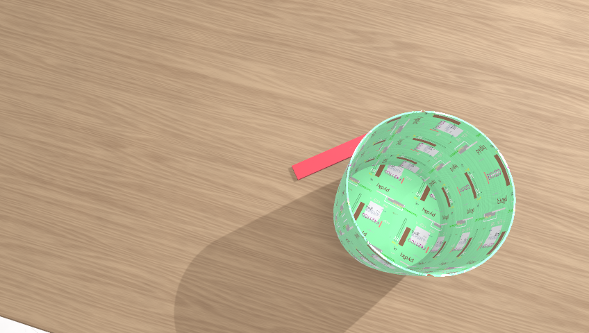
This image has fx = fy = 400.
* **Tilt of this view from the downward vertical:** 15°
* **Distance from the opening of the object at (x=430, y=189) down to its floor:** 0.147 m
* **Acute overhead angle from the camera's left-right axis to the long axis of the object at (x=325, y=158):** 24°
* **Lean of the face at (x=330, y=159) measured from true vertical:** 90°
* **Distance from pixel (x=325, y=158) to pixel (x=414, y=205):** 0.114 m
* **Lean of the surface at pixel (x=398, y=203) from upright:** 90°
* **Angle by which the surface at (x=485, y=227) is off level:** 89°
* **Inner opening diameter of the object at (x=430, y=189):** 0.128 m
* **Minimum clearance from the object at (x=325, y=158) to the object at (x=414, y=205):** 0.018 m
